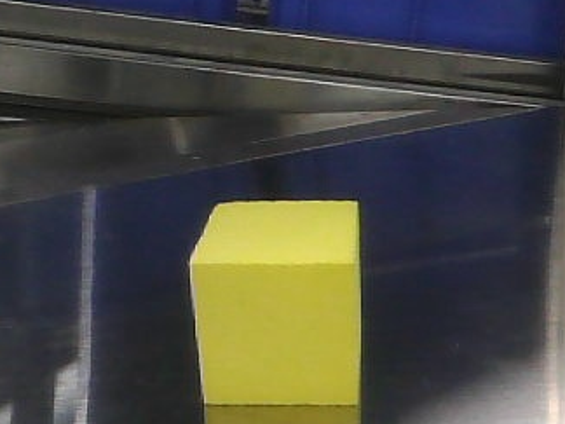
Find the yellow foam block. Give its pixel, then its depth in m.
(276, 288), 0.308 m
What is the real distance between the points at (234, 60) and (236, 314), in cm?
48.2
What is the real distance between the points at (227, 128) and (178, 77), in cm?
5.8
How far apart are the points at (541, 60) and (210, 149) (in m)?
0.32
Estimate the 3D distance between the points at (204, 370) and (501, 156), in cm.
56.7
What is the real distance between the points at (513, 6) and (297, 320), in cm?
55.4
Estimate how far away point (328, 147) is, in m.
0.79
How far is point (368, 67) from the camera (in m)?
0.76
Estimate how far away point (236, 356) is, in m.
0.32
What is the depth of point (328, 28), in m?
0.78
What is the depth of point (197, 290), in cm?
30.9
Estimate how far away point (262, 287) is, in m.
0.31
